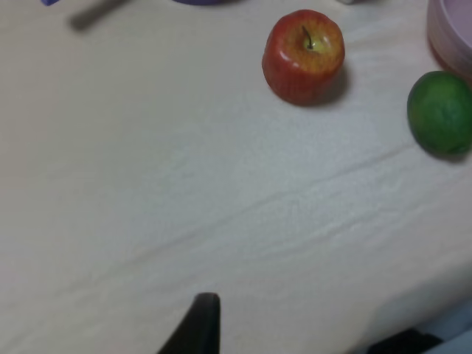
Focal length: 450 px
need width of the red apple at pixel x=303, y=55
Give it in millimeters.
Just about 69 mm.

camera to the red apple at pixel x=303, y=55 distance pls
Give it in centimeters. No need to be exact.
Roughly 38 cm from the viewpoint.

